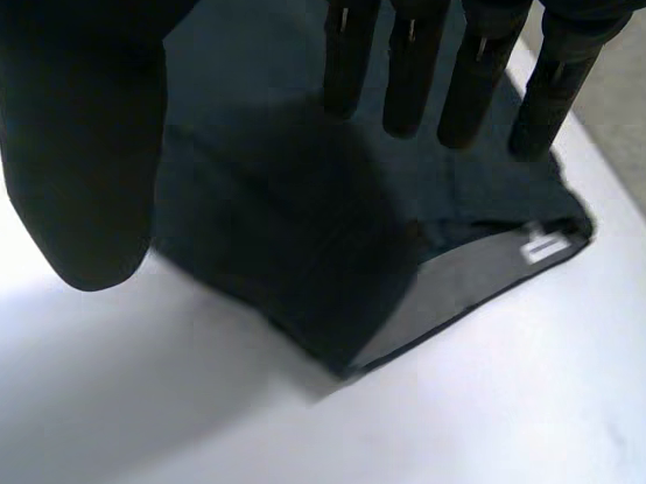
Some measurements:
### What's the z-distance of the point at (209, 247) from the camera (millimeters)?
222 mm

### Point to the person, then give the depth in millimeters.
not in this picture

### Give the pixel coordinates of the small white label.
(543, 247)

